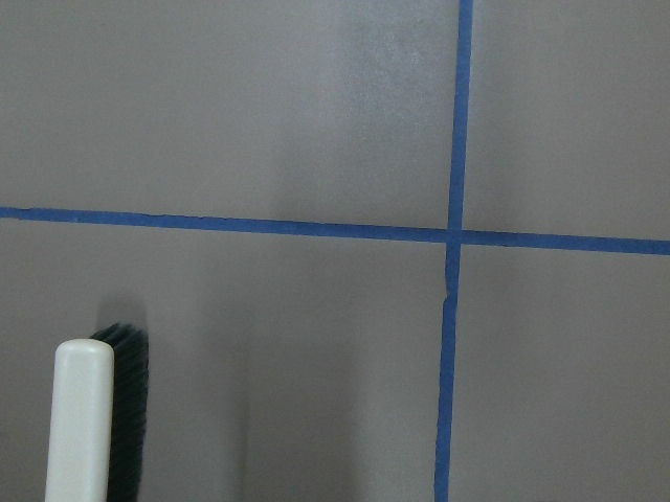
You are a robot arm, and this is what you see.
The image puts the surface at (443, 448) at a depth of 336 mm.
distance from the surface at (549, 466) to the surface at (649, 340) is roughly 110 mm
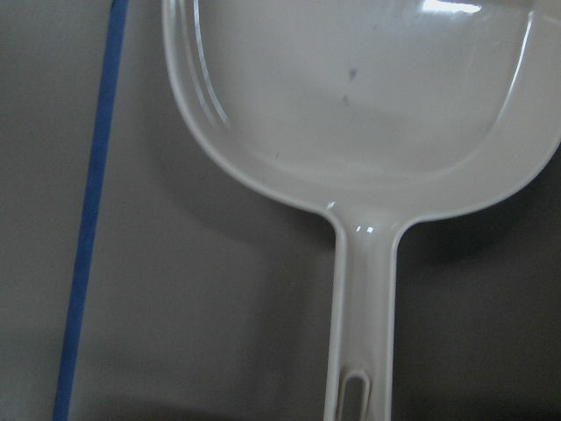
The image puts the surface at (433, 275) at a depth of 267 mm.
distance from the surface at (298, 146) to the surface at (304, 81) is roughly 39 mm
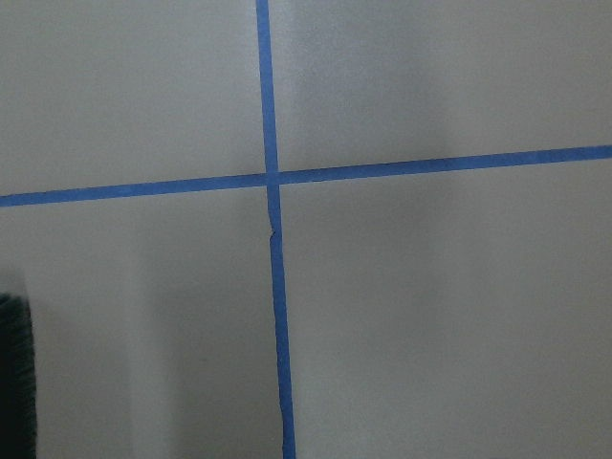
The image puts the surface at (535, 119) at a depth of 334 mm.
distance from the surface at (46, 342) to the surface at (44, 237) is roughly 85 mm
